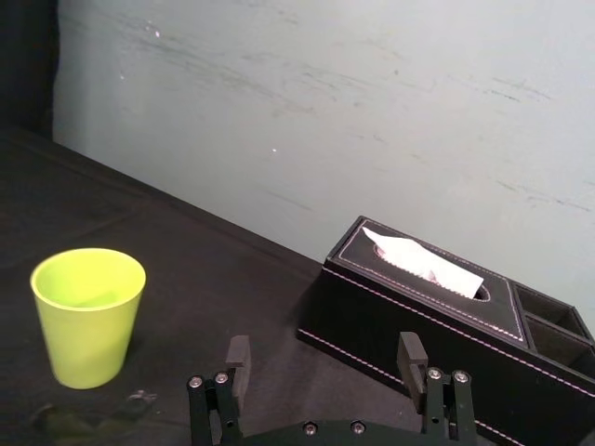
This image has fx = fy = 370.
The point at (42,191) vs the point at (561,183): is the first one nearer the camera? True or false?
true

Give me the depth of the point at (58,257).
9.4 in

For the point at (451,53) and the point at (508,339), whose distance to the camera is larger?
the point at (451,53)

